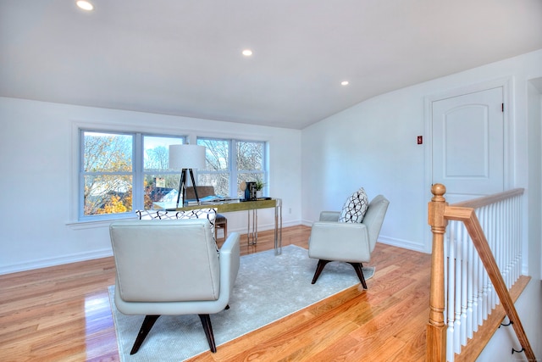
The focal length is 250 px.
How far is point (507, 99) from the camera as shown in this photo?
9.02 feet

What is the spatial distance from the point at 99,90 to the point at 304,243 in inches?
136

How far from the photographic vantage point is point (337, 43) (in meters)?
2.48

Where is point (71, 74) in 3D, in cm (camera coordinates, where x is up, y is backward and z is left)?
(112, -262, 209)

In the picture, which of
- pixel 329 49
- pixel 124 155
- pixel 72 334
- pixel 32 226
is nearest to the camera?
pixel 72 334

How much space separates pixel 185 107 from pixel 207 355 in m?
3.16

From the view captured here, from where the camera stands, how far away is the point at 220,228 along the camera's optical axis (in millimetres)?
3732

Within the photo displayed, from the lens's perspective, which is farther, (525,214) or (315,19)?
(525,214)

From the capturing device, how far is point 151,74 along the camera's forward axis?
9.12 ft

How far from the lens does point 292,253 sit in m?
3.48

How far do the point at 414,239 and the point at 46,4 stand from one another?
4627mm

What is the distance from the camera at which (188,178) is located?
406 centimetres

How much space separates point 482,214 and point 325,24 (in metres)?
1.89

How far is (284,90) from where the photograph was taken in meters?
3.54

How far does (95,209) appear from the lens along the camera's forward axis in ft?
11.5

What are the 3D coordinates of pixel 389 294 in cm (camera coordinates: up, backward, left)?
(-105, -232, -110)

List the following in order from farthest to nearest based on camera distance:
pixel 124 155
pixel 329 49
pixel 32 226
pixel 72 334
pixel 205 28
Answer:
pixel 124 155, pixel 32 226, pixel 329 49, pixel 205 28, pixel 72 334

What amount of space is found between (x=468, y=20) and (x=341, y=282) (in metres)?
2.65

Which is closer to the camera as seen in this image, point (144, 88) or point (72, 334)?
point (72, 334)

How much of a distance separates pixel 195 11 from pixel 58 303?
2.76 metres

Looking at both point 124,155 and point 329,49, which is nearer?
point 329,49

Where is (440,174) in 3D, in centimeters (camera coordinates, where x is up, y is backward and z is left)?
(9, -334, -227)

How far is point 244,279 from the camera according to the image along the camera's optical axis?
8.78ft
